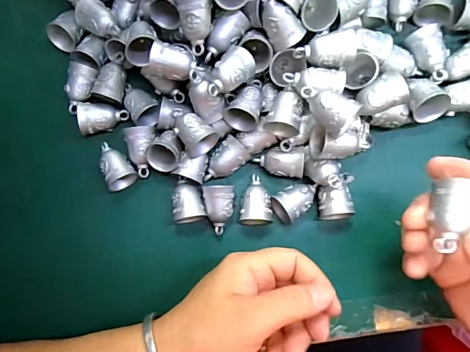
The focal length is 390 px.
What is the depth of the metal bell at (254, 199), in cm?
28.9
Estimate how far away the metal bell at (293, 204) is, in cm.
28.4
